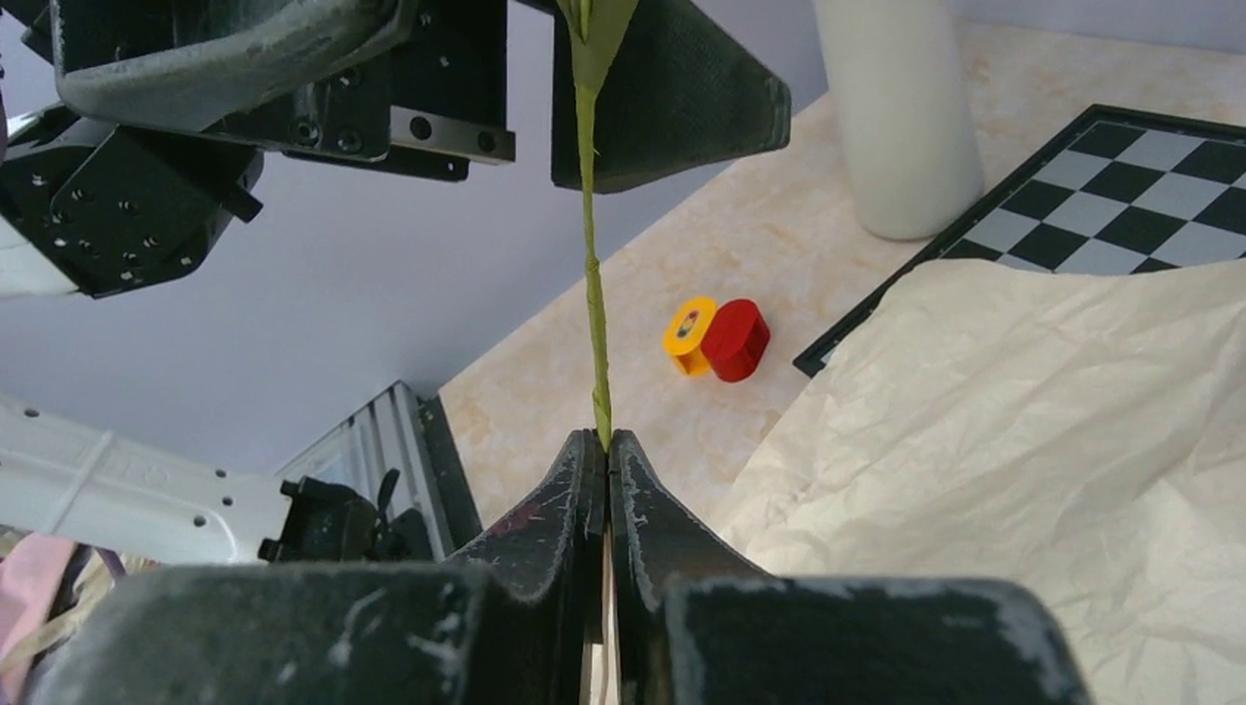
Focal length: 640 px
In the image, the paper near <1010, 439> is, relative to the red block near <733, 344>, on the right.
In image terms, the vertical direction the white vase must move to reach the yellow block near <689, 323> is down.
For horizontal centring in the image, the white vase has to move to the left.
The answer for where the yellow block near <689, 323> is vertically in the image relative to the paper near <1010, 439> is up.
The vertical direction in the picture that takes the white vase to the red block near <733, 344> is down.
